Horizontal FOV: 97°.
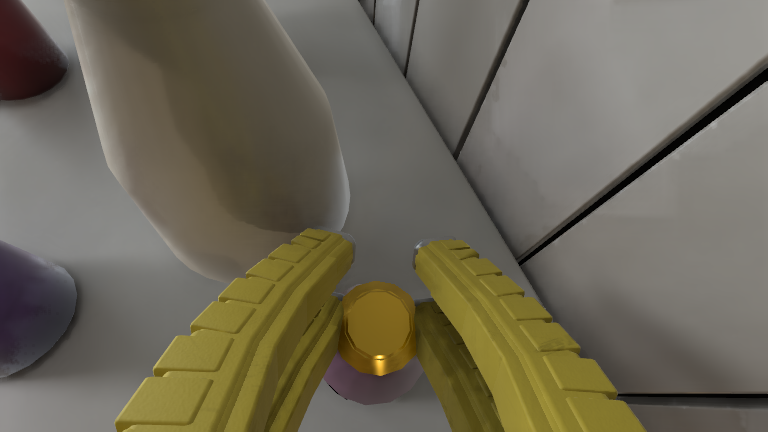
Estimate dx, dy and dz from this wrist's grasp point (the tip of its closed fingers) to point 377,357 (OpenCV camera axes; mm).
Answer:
(-1, 26, -13)

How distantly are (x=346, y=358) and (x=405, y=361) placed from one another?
2.3 cm

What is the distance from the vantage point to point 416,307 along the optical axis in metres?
0.15

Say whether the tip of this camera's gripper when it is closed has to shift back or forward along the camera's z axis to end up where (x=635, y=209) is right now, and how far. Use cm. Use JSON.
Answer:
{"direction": "forward", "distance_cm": 3.4}

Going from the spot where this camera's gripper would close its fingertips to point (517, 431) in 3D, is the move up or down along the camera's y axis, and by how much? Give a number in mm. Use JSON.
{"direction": "down", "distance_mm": 17}

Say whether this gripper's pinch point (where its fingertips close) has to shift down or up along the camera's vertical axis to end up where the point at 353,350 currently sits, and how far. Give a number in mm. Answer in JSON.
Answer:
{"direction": "down", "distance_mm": 23}

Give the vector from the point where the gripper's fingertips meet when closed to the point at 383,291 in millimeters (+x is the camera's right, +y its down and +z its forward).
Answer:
(1, 3, -1)

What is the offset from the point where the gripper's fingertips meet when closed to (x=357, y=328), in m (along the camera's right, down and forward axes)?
(-0.009, 0.016, -0.009)

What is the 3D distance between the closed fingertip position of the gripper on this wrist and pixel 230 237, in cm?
7.3

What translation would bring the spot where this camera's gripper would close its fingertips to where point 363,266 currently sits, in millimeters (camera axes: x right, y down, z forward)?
(-15, 11, 129)

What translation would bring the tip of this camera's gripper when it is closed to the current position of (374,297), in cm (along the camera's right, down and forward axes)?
(-0.3, 0.5, -0.3)

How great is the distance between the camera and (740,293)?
146 millimetres

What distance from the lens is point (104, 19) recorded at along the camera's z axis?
0.309 feet

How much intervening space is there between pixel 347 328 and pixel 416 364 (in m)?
0.05

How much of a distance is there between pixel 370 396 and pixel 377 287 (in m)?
0.06

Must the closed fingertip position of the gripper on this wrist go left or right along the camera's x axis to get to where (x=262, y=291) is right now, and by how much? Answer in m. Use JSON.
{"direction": "left", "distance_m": 0.032}

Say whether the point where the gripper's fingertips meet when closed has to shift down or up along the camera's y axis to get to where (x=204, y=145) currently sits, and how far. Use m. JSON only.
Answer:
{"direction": "up", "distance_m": 0.054}

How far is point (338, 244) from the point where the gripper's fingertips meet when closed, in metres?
0.03

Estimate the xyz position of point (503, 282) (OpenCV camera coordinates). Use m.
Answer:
(0.039, 0.022, 0.111)

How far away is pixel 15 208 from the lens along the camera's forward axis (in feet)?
0.89
